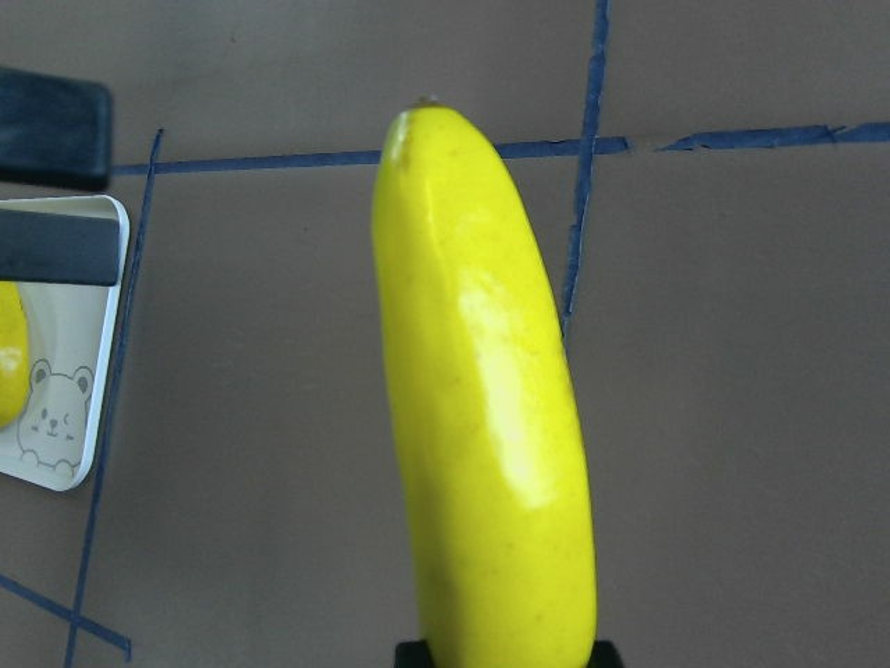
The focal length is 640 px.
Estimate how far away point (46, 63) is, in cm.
68.4
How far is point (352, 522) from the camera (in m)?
0.433
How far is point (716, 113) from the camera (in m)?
0.355
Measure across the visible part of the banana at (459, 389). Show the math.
Actual size ≈ 3.5 cm
Edge pixels: (389, 400), (570, 374)
Size in pixels = √((570 − 389)² + (400 − 374)²) = 183 px
